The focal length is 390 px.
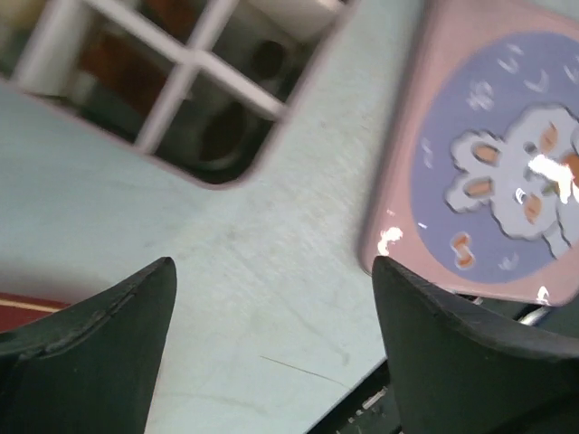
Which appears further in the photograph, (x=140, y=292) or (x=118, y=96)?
(x=118, y=96)

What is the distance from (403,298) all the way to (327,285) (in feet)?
0.47

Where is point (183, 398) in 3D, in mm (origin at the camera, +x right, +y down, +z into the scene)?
(-68, 116, 245)

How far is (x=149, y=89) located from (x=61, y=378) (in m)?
0.14

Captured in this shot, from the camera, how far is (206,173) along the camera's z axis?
0.21 metres

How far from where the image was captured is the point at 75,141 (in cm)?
19.2

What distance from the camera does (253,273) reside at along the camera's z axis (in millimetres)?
236

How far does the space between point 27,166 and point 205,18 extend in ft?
0.40

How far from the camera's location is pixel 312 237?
241mm

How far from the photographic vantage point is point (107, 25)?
0.549ft

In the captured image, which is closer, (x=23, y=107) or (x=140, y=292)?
(x=140, y=292)

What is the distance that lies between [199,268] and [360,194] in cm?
10.8

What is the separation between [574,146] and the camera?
10.39 inches

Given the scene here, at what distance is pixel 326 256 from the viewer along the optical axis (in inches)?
9.72

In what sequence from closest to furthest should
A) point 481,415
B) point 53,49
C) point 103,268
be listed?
point 481,415 < point 53,49 < point 103,268

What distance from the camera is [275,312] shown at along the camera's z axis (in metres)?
0.25

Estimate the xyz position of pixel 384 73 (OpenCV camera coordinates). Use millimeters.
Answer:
(55, -83, 227)
